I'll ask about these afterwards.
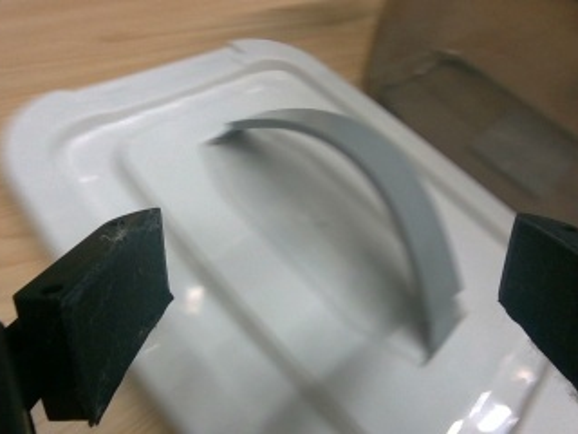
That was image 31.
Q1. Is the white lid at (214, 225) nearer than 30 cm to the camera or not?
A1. Yes

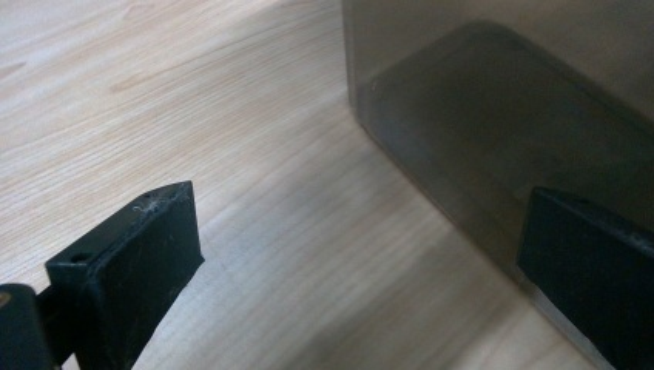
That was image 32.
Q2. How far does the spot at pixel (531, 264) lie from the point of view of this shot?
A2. I'd estimate 8.2 cm.

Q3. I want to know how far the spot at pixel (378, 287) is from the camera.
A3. Close to 14.2 cm.

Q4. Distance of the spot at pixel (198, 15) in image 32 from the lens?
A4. Roughly 22.1 cm from the viewpoint.

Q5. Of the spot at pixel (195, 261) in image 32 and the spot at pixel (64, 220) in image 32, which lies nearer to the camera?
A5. The nearer one is the spot at pixel (195, 261) in image 32.

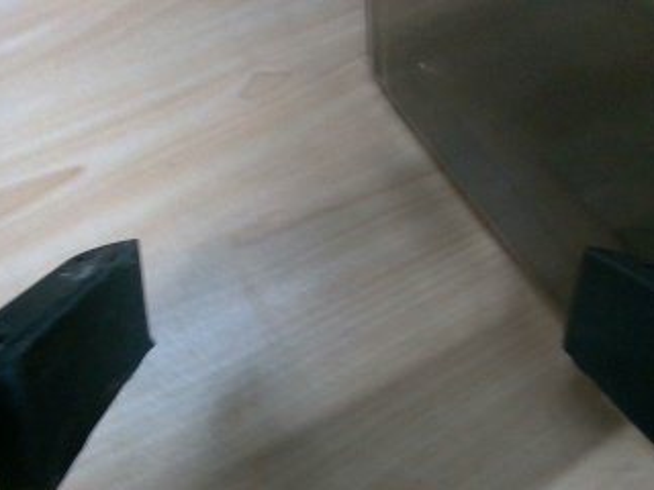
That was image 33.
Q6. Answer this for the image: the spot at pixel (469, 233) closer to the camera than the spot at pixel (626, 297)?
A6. No

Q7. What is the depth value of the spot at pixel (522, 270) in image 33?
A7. Somewhere near 13.2 cm.

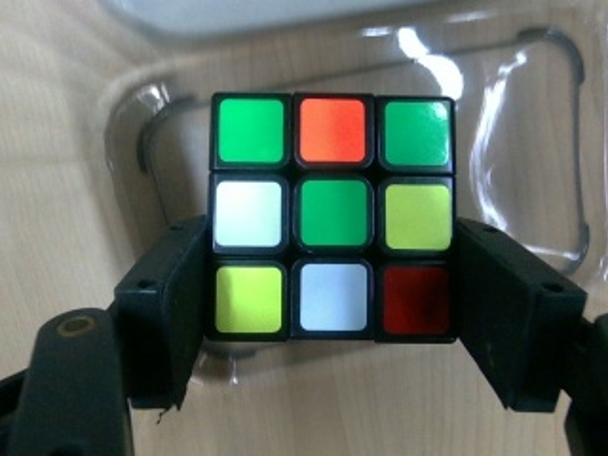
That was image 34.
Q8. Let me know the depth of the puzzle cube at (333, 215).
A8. Approximately 8.7 cm.

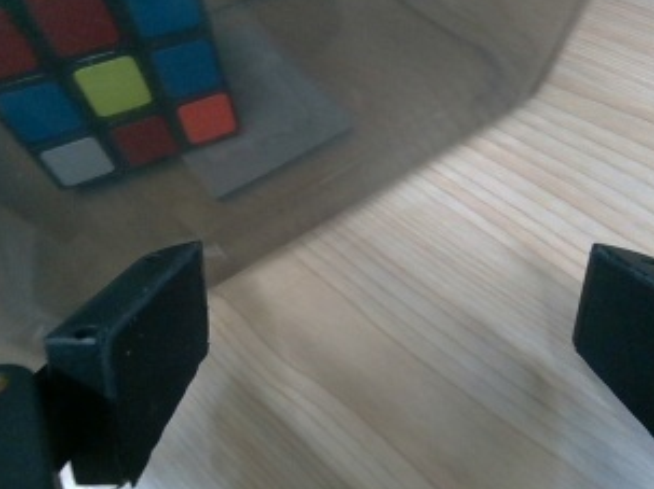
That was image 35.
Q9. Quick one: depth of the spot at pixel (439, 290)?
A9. 12.1 cm or so.

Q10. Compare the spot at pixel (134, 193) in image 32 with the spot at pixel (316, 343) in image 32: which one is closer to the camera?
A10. The closer one is the spot at pixel (316, 343) in image 32.

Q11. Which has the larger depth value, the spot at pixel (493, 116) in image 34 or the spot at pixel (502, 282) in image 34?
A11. The spot at pixel (493, 116) in image 34 lies farther out.

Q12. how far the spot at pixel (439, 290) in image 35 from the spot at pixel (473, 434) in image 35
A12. Looks like 3.6 cm.

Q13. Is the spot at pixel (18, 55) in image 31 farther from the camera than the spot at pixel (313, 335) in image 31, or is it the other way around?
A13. That would be the spot at pixel (18, 55) in image 31.

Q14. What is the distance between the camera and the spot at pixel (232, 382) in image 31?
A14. Its depth is about 12.9 cm.

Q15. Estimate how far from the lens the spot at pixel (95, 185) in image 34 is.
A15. Close to 14.8 cm.

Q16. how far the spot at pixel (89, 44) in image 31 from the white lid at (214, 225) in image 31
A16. About 13.6 cm apart.

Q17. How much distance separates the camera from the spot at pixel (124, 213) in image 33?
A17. Close to 15.0 cm.

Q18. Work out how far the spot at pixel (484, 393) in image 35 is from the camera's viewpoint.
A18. Roughly 10.6 cm from the viewpoint.

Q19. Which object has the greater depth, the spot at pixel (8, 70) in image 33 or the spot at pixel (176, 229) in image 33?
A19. The spot at pixel (8, 70) in image 33 is farther.

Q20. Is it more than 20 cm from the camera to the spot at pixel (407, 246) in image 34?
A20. No

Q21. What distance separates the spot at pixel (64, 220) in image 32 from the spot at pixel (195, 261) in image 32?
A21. Roughly 11.7 cm in a straight line.

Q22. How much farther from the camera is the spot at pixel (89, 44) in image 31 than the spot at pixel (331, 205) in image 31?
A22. The gap is 3.3 cm.

